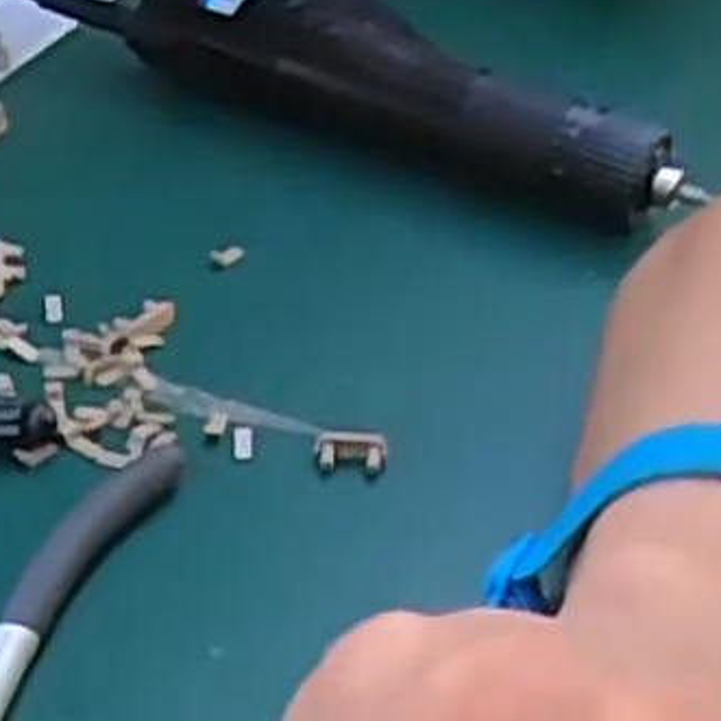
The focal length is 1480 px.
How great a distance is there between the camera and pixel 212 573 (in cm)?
36.4

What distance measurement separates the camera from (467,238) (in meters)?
0.478

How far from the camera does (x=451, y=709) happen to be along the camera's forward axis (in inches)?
5.53

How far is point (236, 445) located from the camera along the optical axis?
396 millimetres

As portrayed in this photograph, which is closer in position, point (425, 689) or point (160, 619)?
point (425, 689)

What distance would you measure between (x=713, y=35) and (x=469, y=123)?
19.2cm

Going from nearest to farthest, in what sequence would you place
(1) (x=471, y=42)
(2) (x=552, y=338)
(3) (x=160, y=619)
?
(3) (x=160, y=619) → (2) (x=552, y=338) → (1) (x=471, y=42)

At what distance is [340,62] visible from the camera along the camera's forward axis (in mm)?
513

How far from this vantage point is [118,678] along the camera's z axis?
33.0 centimetres

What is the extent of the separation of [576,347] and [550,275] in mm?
28

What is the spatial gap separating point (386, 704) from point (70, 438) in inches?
10.24

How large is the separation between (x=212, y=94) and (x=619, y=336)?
24.3 centimetres

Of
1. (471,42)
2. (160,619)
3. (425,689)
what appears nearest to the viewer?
(425,689)

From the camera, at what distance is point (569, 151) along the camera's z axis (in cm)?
47.7

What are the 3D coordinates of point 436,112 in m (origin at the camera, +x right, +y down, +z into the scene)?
(0.024, -0.081, 0.495)

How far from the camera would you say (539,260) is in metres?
0.482

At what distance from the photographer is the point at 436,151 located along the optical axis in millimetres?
496

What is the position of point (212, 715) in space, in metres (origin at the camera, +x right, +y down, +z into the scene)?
(-0.033, 0.080, 0.329)

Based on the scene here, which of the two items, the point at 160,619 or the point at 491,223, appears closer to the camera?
the point at 160,619

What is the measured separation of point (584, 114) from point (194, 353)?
0.480ft

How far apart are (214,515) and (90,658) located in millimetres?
57

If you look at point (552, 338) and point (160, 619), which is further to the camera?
point (552, 338)

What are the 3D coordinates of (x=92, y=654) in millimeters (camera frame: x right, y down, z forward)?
(-61, 67, 334)
